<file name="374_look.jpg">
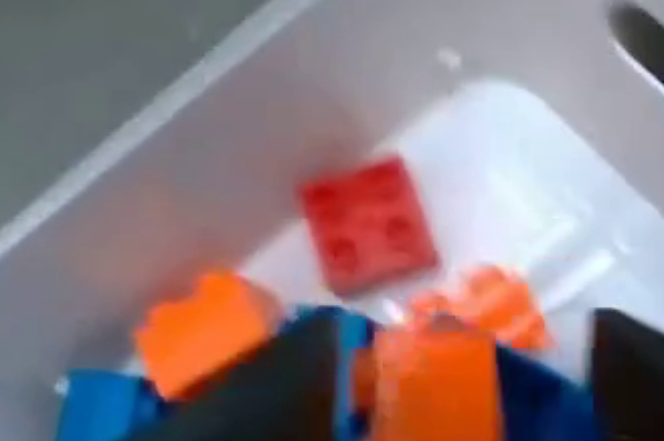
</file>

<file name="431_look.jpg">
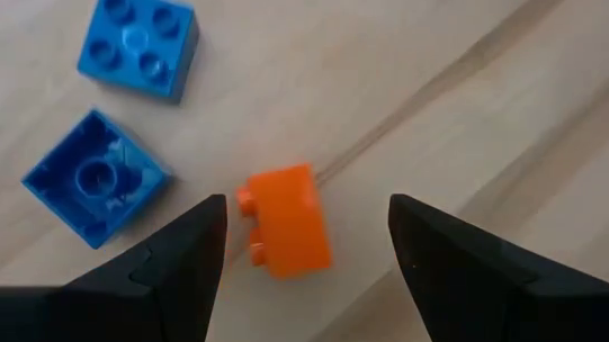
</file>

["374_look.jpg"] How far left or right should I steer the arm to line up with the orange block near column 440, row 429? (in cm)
0.3 to the left
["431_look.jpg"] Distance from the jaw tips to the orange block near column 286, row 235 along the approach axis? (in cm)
0.8
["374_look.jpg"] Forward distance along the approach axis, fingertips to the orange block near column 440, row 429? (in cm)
1.3
